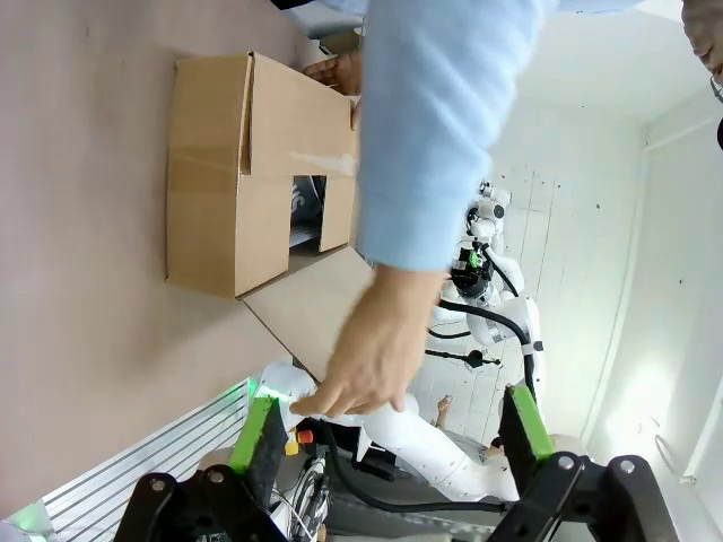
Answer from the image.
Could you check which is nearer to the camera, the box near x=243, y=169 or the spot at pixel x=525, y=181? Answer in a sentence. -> Of the two, the box near x=243, y=169 and the spot at pixel x=525, y=181, the one nearest the camera is the box near x=243, y=169.
